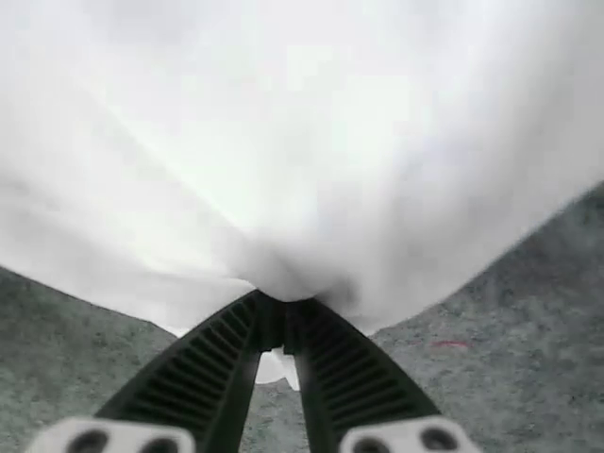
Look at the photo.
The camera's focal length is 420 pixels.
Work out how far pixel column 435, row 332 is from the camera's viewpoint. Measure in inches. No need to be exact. 5 inches.
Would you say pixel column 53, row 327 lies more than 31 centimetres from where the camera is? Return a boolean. False
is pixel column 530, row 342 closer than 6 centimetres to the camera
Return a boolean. False
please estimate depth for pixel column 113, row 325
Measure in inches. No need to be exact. 6 inches.
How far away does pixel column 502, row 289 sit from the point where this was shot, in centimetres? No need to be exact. 12 centimetres.
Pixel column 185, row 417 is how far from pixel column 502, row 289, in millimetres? 92 millimetres.
